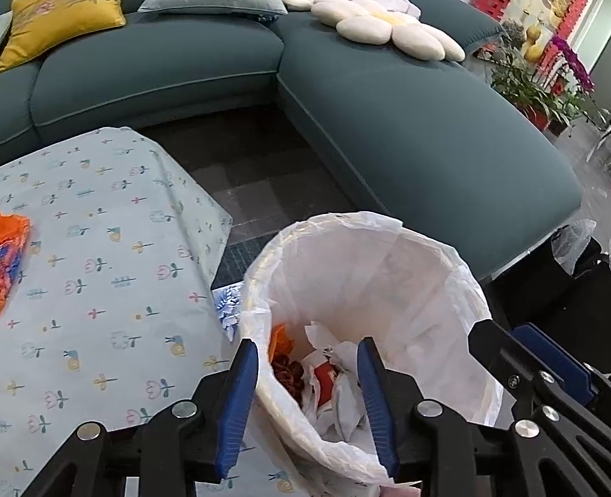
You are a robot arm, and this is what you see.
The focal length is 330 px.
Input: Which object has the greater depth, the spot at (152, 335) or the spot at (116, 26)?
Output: the spot at (116, 26)
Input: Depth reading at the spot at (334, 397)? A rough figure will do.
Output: 38 cm
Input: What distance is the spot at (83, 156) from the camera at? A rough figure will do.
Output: 36 cm
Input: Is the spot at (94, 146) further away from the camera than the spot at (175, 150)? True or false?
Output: false
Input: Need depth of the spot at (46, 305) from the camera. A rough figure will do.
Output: 24 cm
